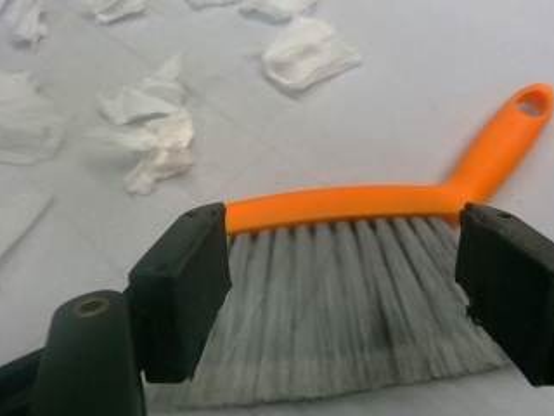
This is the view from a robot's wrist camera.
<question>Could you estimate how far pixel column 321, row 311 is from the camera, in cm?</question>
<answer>13.8 cm or so.</answer>
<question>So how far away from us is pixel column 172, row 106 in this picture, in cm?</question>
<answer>It's roughly 20.3 cm from the lens.</answer>
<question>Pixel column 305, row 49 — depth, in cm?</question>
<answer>22.4 cm.</answer>
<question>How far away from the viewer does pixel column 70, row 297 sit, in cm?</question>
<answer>Estimated at 15.8 cm.</answer>
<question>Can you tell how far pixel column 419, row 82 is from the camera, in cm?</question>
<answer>Maybe 21.7 cm.</answer>
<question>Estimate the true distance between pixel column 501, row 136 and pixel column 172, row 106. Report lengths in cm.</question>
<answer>I get 16.9 cm.</answer>
